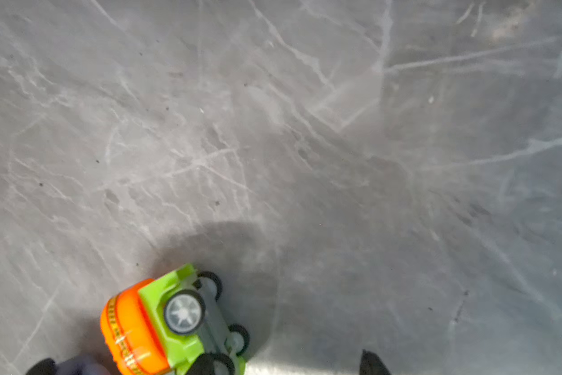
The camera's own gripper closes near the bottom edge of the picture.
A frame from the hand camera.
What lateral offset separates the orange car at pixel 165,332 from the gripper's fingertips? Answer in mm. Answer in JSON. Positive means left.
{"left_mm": 39}
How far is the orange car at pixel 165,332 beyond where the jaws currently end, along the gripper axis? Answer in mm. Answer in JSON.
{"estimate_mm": 9}
